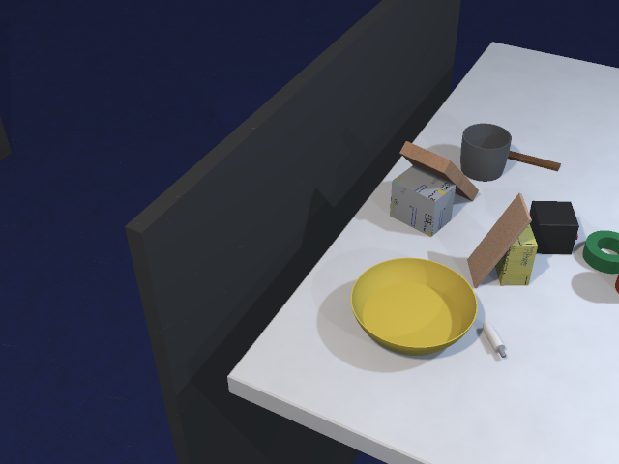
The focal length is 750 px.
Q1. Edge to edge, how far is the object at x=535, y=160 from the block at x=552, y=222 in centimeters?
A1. about 13.1 centimetres

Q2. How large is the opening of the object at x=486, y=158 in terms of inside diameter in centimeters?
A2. about 6.2 centimetres

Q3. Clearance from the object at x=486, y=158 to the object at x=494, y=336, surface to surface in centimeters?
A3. about 27.3 centimetres

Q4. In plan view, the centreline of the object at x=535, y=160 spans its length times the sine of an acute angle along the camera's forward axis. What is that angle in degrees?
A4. about 28°

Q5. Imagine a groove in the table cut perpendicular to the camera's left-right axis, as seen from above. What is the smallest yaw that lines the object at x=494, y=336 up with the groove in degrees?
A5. about 13°

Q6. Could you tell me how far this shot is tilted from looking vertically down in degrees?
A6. about 50°

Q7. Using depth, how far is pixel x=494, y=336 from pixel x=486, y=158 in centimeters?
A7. about 29.7 centimetres

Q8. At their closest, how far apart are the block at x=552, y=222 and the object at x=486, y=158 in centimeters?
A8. about 10.5 centimetres

